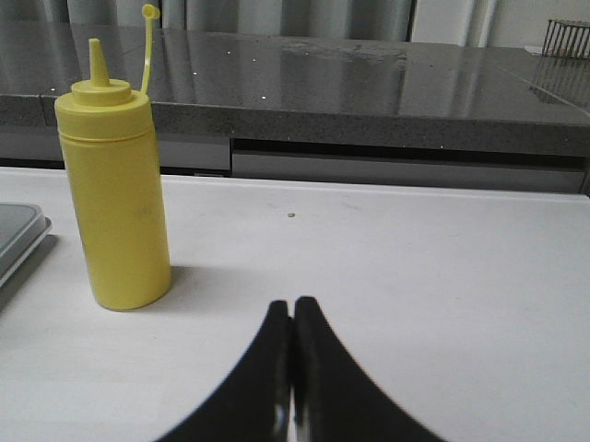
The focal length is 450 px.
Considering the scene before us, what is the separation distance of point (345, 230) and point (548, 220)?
242 millimetres

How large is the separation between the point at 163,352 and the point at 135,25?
974mm

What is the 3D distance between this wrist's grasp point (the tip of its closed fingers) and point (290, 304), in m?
0.27

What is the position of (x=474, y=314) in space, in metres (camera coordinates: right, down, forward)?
(0.150, 0.086, 0.376)

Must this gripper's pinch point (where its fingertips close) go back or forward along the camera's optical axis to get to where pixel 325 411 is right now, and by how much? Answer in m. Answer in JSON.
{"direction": "back", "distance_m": 0.048}

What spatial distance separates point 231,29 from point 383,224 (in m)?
0.81

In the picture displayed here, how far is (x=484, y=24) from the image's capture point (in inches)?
41.12

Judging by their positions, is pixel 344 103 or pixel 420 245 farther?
pixel 344 103

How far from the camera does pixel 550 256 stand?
460 millimetres

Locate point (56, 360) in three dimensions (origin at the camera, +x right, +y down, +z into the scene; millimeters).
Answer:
(-162, 103, 315)

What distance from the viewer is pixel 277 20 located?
1.08 m

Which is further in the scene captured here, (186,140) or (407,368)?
(186,140)

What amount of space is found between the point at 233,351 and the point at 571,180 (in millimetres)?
503

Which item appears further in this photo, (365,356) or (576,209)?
(576,209)

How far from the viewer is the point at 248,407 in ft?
0.23

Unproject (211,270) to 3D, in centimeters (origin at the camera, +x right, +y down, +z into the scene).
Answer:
(-7.4, 5.5, 41.6)

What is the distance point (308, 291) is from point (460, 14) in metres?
0.91

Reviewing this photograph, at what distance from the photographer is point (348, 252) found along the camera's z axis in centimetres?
45.0

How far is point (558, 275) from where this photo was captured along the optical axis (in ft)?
1.42

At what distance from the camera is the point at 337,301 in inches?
15.12

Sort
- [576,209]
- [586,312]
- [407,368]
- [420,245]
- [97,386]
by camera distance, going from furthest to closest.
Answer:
1. [576,209]
2. [420,245]
3. [586,312]
4. [407,368]
5. [97,386]

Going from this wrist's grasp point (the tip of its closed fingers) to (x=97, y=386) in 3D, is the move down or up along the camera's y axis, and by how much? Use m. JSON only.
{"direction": "down", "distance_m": 0.083}

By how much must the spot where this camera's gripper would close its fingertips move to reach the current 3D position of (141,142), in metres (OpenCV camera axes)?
(-0.106, -0.078, 0.194)

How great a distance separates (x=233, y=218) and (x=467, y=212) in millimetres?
274

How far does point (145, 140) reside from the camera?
1.026 ft

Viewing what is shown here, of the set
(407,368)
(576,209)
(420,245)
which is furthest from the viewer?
(576,209)

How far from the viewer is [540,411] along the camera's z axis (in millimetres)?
296
